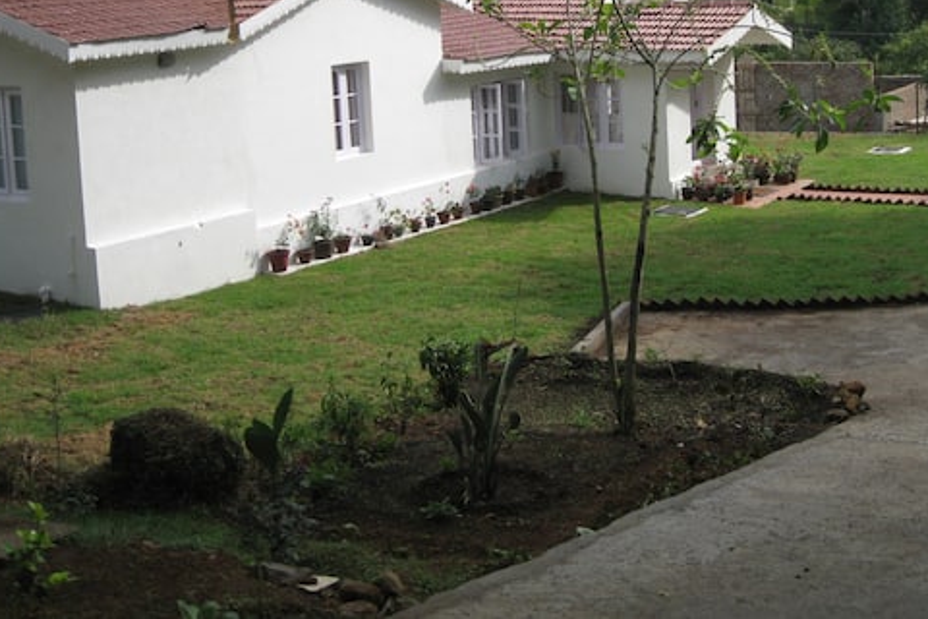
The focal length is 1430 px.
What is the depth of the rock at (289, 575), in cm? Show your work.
Edge pixels: (258, 569), (312, 578)
Real span ≈ 29.8 cm
Span in the image = √((312 - 258)² + (578 - 569)²) = 55 px
Depth = focal length · real span / span in the image = 1430 · 29.8 / 55 = 774.8 cm
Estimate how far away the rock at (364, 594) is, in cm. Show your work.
Edge pixels: (336, 589), (384, 598)
Real span ≈ 26.5 cm
Span in the image = √((384 - 336)² + (598 - 589)²) = 49 px
Depth = focal length · real span / span in the image = 1430 · 26.5 / 49 = 773.4 cm
